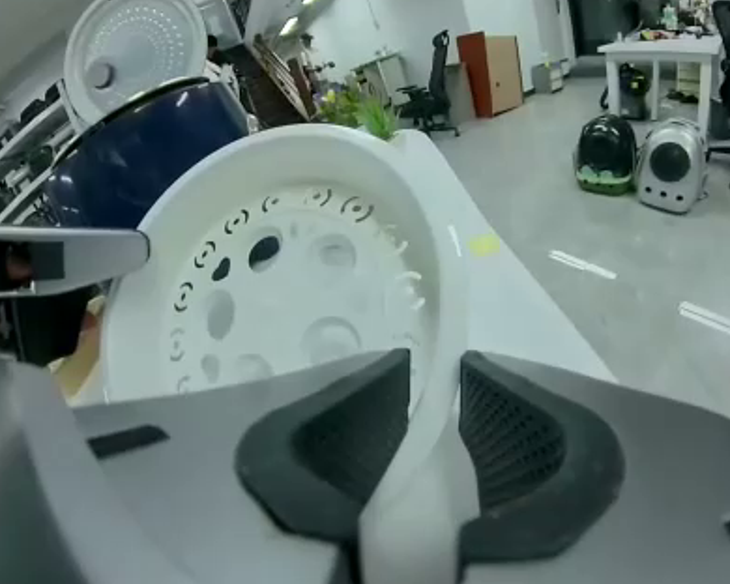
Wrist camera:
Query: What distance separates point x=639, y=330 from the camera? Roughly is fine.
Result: 71 centimeters.
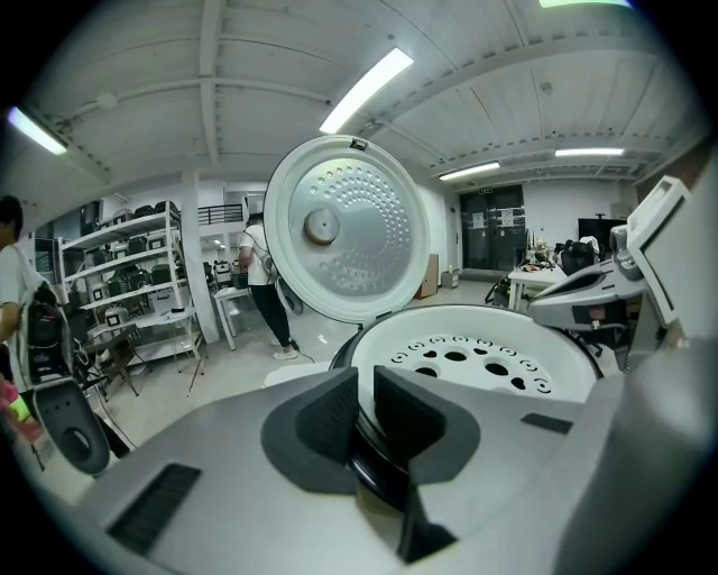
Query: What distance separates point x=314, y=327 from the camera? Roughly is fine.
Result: 256 centimeters.
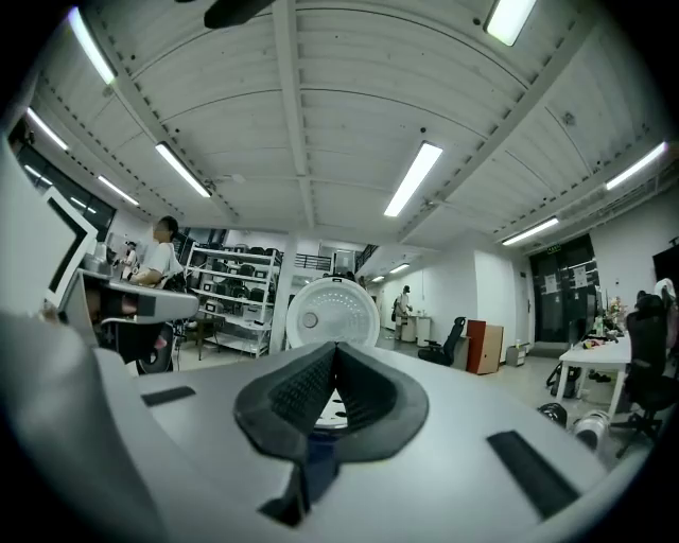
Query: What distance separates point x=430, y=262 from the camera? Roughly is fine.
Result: 414 centimeters.
